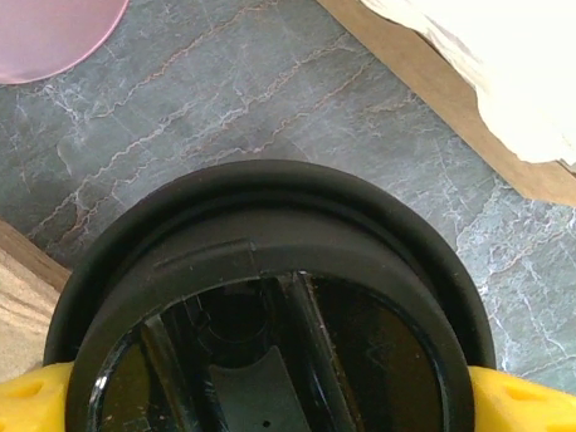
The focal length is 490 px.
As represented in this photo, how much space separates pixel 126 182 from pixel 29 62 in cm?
5.6

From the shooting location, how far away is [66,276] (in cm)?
15.3

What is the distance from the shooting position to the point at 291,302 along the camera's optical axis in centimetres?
8.4

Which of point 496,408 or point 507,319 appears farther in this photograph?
point 507,319

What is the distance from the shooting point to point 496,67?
0.116m

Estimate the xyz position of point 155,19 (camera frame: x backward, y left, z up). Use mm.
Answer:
(-190, 52, 77)

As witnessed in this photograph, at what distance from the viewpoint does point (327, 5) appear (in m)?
0.186

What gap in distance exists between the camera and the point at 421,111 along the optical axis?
0.201m

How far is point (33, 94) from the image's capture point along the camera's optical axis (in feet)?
0.628

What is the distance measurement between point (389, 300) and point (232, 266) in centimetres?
2.7

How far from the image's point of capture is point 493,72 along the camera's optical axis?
116 millimetres

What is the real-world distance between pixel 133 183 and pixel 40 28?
0.222 ft

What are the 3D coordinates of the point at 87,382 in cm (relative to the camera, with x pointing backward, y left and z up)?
(-7.9, 3.3, -2.7)

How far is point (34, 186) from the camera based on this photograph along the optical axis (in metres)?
0.196

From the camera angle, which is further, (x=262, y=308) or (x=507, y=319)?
(x=507, y=319)

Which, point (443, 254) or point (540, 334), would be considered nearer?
point (443, 254)

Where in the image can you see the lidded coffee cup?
(264,290)

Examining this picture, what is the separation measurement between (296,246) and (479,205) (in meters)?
0.150
